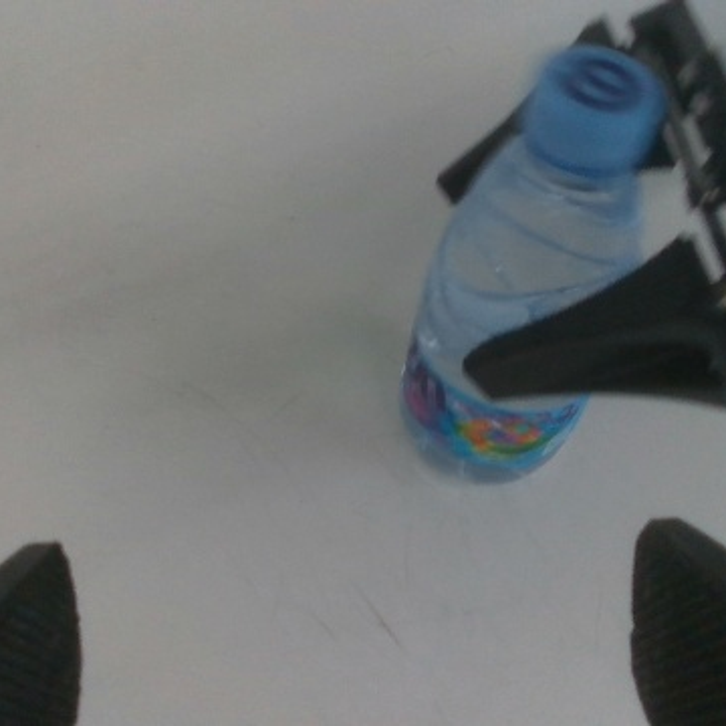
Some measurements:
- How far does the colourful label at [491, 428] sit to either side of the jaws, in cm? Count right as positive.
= +4.5
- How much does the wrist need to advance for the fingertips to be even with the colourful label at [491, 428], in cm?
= 15.8
